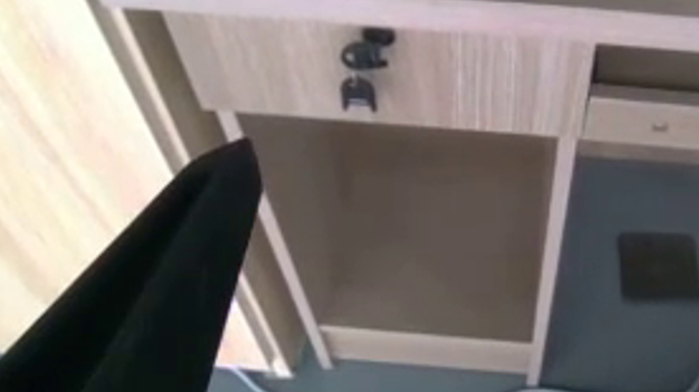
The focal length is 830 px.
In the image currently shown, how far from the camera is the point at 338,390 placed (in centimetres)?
110.1

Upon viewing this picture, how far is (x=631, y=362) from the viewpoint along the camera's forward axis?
105.4 cm

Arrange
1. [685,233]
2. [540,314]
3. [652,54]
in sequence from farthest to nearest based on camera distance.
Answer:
[685,233] → [540,314] → [652,54]

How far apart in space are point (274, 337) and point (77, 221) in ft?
0.996

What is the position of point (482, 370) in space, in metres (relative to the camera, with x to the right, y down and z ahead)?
(0.178, 0.232, 1.083)

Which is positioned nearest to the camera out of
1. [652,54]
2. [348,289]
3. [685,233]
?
[652,54]

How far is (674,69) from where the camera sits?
54.1 cm

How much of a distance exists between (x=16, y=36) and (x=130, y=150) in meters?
0.122

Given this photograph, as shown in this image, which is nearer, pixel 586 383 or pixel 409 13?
pixel 409 13

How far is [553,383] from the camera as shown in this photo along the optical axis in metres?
1.057

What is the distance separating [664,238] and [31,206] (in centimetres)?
81.5

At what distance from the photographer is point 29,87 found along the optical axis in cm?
63.2

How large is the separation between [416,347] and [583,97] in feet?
1.795

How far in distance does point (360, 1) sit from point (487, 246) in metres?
0.601

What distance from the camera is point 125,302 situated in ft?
0.335

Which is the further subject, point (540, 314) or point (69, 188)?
point (540, 314)

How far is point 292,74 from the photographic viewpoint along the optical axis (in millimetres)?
578

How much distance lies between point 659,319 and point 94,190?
2.424ft

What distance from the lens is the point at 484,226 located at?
3.483ft

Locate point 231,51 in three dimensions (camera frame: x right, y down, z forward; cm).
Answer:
(-7.5, -9.6, 57.3)

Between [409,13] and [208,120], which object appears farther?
[208,120]

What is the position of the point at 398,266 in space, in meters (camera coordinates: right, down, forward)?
(0.066, 0.089, 1.047)

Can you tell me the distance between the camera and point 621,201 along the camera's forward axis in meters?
1.187
